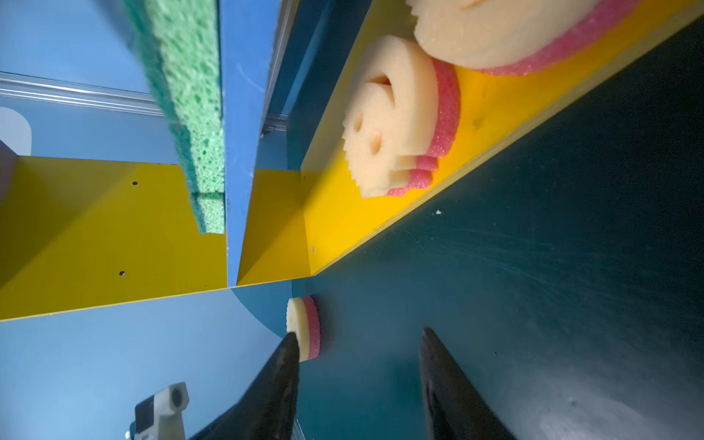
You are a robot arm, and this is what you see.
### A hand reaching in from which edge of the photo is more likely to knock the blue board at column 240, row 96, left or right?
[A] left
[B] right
A

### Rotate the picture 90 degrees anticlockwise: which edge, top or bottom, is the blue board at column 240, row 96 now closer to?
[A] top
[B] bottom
B

